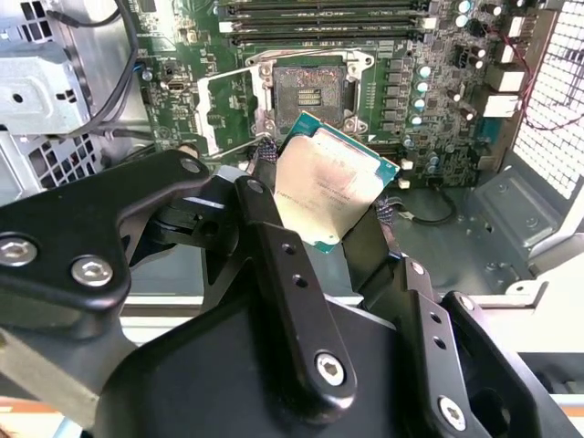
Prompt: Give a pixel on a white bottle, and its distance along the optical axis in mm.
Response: I don't see any white bottle in this image.

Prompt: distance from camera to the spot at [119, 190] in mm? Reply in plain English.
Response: It's roughly 83 millimeters from the lens.

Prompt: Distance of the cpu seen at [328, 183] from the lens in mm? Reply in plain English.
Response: Maybe 140 millimeters.

